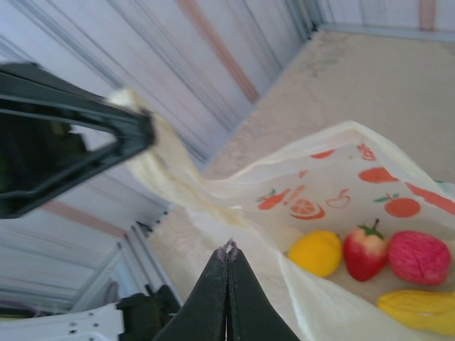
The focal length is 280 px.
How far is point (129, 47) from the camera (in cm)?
56.2
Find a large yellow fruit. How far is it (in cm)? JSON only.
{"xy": [316, 252], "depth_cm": 40.6}
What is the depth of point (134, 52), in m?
0.57
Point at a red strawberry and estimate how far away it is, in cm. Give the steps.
Position in the image: (365, 246)
Endpoints: (345, 260), (387, 243)
Size in pixels = sqrt((387 - 345)**2 + (260 - 243)**2) = 45 px
Actual size ~ 6.2 cm
Depth = focal length * actual size / size in pixels = 280 * 6.2 / 45 = 38.6 cm
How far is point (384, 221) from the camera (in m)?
0.41
